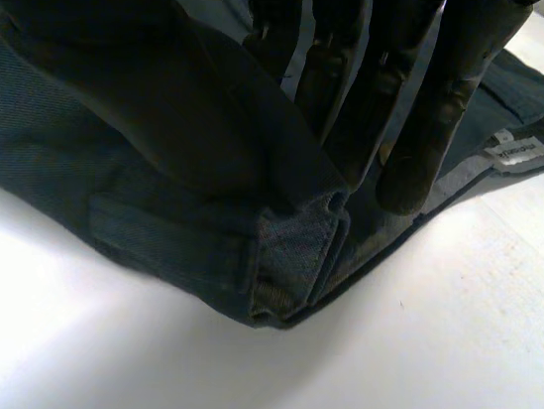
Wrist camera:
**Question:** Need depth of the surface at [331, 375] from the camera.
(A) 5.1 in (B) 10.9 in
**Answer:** A

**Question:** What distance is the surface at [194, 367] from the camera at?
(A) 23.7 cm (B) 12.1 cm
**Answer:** B

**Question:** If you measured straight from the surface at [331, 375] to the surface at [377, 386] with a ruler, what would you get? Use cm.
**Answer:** 1.6 cm

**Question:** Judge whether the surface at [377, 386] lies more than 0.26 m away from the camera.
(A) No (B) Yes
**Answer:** A

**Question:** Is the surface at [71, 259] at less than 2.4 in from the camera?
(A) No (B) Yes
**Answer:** A

